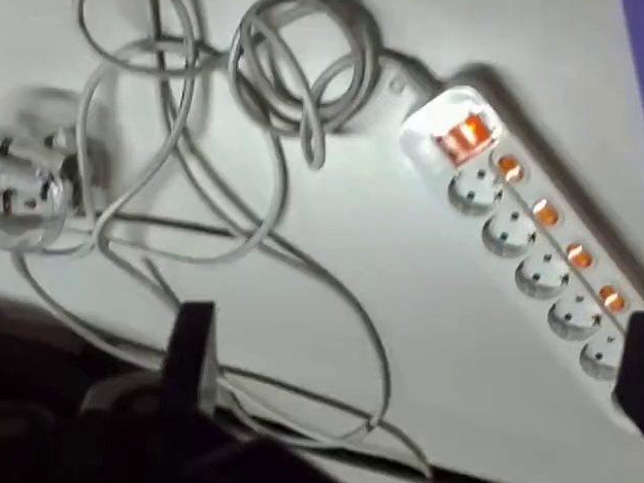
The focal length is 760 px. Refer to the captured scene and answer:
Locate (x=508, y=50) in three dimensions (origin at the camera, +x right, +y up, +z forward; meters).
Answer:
(0.134, 0.138, 0.558)

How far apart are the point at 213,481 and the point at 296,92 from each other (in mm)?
534

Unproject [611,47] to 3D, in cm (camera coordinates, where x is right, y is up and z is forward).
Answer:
(20.1, 13.5, 54.0)

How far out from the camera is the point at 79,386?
0.749 m

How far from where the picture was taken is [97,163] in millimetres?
686

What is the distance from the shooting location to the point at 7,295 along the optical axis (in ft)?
2.570

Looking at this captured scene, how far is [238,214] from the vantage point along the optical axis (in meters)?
0.669

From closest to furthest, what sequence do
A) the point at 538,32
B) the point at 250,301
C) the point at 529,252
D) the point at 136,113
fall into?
the point at 538,32 → the point at 529,252 → the point at 136,113 → the point at 250,301

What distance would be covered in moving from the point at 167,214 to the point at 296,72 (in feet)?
0.665

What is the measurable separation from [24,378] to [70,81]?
0.993 ft

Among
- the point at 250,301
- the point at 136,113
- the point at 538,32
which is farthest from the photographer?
the point at 250,301

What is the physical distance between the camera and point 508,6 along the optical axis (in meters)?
0.545

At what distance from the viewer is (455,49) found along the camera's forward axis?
0.566 m

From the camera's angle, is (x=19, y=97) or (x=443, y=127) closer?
(x=443, y=127)

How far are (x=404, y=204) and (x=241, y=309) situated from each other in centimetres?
19.2

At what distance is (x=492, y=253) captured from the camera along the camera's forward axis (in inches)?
23.07

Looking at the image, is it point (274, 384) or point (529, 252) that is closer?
point (529, 252)

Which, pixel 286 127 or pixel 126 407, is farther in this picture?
pixel 286 127

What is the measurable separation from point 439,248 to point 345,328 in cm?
11.9

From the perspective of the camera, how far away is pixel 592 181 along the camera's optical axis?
58.0cm

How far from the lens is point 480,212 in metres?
0.583

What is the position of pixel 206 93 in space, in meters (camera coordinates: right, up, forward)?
(-0.097, 0.124, 0.630)

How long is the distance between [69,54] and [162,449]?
610mm
